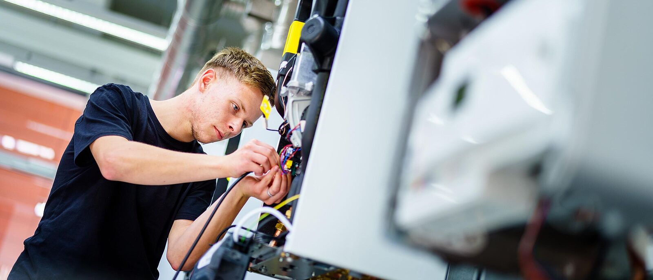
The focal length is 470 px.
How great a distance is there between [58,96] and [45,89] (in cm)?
18

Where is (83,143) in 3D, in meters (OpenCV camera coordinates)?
(-0.58, 0.01, 1.12)

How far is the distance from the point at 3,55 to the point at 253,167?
5842 millimetres

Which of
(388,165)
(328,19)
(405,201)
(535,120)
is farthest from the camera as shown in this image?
(328,19)

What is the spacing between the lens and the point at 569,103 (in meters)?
0.37

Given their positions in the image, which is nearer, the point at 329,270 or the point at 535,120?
the point at 535,120

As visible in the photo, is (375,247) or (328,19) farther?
(328,19)

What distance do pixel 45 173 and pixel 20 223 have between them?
95 cm

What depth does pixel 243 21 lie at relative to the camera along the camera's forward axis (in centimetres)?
340

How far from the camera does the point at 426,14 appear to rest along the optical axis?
57 cm

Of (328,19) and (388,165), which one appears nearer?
(388,165)

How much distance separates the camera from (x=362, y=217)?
0.67 metres

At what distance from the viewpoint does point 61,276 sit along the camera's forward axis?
1251 millimetres

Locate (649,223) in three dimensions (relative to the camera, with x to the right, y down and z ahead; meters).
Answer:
(0.28, 0.07, 0.41)

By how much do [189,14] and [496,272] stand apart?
2.92 m

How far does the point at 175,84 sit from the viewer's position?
155 inches

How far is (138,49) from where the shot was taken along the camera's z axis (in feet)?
17.7

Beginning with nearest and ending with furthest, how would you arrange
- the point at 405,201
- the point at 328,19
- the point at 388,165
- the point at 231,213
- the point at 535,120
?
the point at 535,120 → the point at 405,201 → the point at 388,165 → the point at 328,19 → the point at 231,213

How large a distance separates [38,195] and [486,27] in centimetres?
778

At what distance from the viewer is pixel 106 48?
17.4 ft

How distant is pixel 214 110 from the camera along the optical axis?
151cm

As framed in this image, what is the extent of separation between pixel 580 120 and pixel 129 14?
5311mm

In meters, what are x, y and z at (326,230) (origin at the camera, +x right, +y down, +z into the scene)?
(0.00, 0.13, 0.66)
